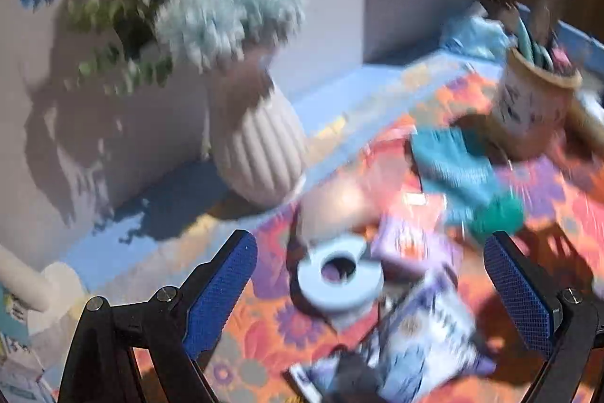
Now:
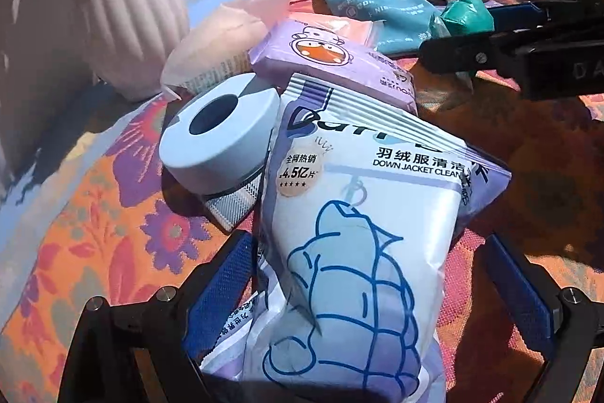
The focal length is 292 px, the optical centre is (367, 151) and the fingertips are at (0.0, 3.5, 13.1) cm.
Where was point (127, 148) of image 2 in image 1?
[259, 256]
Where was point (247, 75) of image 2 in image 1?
[359, 238]
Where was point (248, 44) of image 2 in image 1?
[363, 221]
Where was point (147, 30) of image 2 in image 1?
[278, 167]
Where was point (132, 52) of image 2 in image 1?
[267, 187]
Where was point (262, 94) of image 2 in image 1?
[373, 269]
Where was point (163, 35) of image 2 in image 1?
[289, 169]
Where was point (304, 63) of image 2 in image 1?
[402, 263]
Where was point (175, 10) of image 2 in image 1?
[298, 148]
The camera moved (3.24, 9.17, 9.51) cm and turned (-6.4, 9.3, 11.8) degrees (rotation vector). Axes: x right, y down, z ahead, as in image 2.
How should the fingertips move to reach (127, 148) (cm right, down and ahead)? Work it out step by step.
In image 1: (259, 256)
Lens distortion: too large to triangulate
Depth ≈ 14.0 cm
Right of the camera ≈ -15.4 cm
Down from the camera ≈ -0.1 cm
Offset = (right, down, depth) − fingertips = (-15.4, -0.1, 14.0) − (0.0, 3.5, 13.1) = (-15.4, -3.6, 0.9) cm
Between the fingers? no
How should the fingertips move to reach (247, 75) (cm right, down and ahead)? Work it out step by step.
In image 1: (359, 238)
Lens distortion: too large to triangulate
Depth ≈ 14.1 cm
Right of the camera ≈ -6.3 cm
Down from the camera ≈ -4.0 cm
Offset = (right, down, depth) − fingertips = (-6.3, -4.0, 14.1) − (0.0, 3.5, 13.1) = (-6.3, -7.5, 1.0) cm
Between the fingers? no
